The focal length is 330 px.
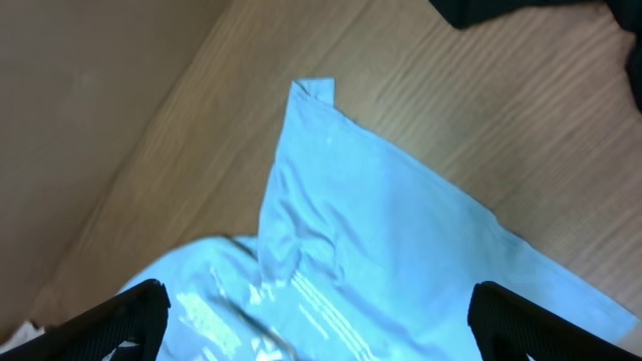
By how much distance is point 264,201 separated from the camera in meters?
0.461

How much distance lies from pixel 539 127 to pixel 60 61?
1.711ft

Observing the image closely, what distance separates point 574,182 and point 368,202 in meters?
0.222

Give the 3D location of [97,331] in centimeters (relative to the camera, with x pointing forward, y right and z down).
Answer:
(6.6, -4.5, 3.1)

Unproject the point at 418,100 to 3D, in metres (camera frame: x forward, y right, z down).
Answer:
(0.390, 0.121, -0.094)

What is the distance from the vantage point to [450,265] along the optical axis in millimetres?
386

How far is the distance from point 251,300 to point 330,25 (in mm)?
397

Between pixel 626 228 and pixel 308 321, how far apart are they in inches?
14.92

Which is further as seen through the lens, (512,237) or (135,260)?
(135,260)

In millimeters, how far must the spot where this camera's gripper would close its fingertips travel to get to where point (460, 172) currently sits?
332

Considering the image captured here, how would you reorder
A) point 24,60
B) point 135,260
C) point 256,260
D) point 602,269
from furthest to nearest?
point 135,260 > point 256,260 > point 602,269 > point 24,60

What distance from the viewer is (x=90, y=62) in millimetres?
370

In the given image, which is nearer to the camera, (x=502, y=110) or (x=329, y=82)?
(x=502, y=110)

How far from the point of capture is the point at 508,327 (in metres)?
0.077

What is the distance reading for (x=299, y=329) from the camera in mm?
452

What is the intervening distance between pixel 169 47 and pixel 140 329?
0.448 meters

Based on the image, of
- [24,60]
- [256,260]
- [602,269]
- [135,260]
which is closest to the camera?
[24,60]

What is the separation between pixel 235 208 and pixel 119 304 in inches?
16.10

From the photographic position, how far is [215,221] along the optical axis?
1.601 feet

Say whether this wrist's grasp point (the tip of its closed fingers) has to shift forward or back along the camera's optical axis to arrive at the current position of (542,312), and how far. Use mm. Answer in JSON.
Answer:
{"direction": "back", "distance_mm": 23}

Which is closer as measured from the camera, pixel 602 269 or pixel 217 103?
pixel 602 269

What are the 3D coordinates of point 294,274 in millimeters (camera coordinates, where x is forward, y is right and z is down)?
(452, -33, 132)

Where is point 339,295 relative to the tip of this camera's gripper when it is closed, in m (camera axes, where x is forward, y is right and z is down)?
(0.337, 0.029, 0.119)

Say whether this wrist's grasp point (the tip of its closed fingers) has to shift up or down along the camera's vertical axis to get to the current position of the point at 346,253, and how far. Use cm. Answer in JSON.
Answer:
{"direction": "down", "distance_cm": 6.2}

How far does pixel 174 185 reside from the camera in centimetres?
50.9

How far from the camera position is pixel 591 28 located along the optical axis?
1.094 feet

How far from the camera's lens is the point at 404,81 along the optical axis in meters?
0.394
